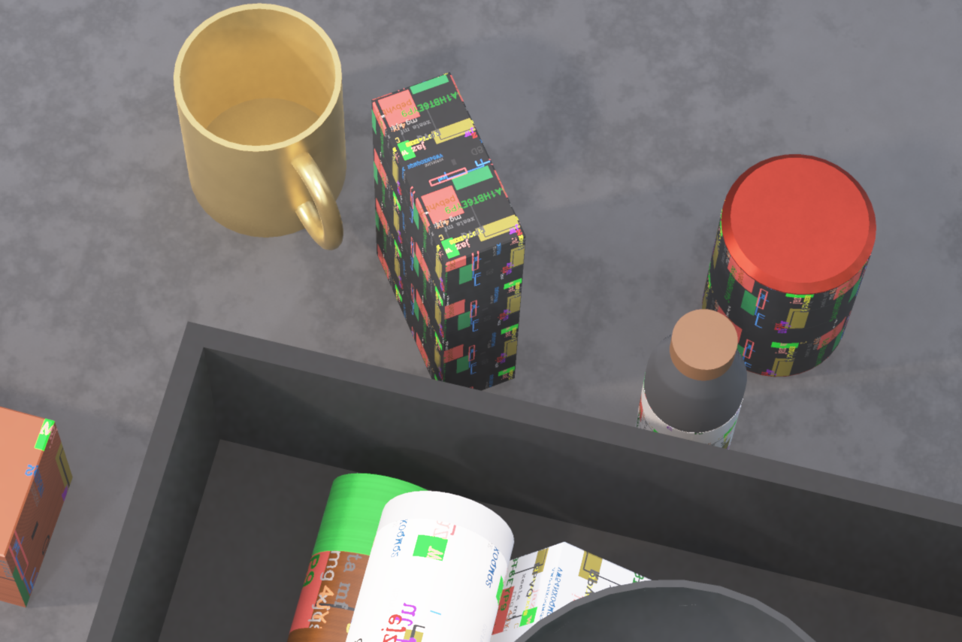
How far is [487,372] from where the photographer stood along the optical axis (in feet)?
4.605

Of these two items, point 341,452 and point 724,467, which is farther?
point 341,452

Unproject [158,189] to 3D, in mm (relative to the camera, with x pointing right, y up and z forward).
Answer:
(-167, 68, 1465)

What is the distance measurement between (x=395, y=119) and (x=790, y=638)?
299mm

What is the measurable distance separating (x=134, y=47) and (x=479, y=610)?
40.6 centimetres

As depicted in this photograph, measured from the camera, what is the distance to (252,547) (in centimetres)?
138.5

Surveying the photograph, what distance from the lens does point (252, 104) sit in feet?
4.861

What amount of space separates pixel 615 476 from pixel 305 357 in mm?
155

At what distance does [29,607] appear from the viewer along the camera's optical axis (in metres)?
1.373

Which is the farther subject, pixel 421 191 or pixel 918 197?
pixel 918 197

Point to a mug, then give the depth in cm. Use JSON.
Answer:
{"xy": [261, 102], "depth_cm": 148.2}

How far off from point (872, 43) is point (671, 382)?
29.5 centimetres

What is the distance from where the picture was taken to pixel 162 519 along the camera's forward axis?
4.264 ft

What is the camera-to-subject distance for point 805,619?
137.6cm

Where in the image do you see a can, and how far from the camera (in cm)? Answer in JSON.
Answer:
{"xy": [790, 261], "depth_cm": 133.4}

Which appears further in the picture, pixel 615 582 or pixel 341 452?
pixel 341 452

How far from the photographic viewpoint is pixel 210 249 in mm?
1452

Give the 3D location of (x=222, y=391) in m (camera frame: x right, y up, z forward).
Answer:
(-0.123, -0.033, 1.346)

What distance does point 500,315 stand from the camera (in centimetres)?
134.4
